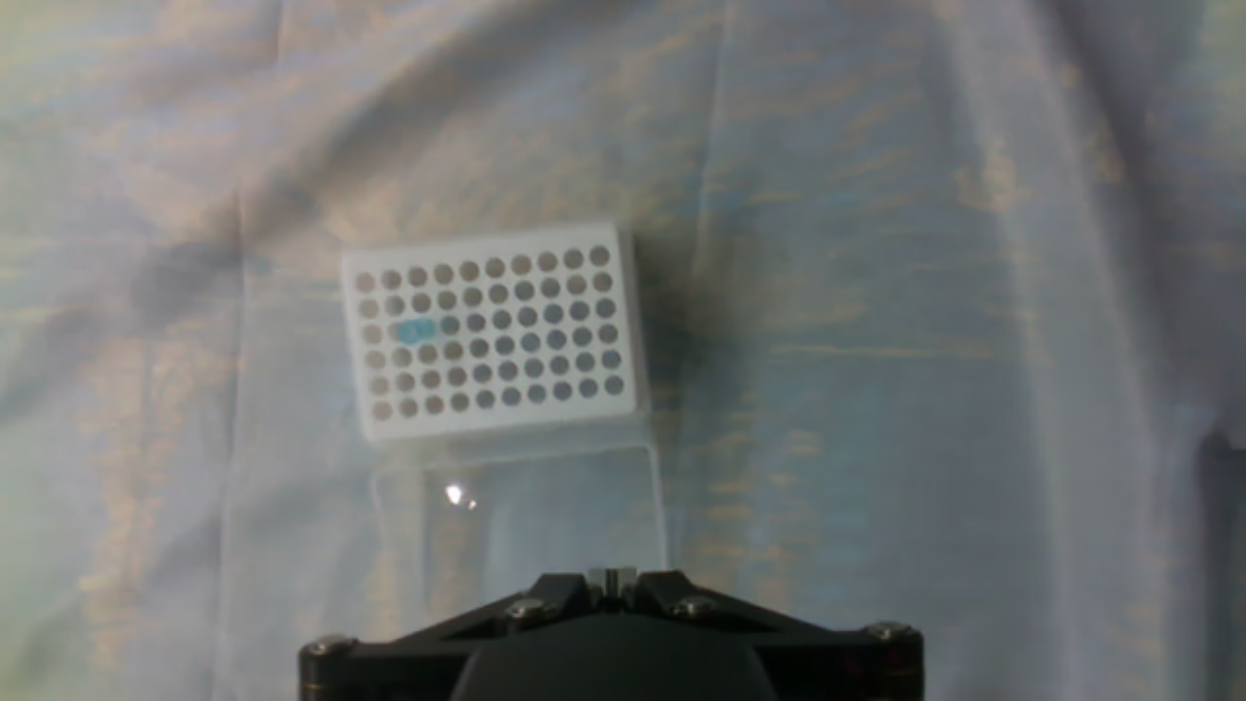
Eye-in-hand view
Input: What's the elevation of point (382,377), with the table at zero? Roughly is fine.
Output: Its height is 6 centimeters.
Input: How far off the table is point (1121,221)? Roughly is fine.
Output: It's 0 centimeters up.
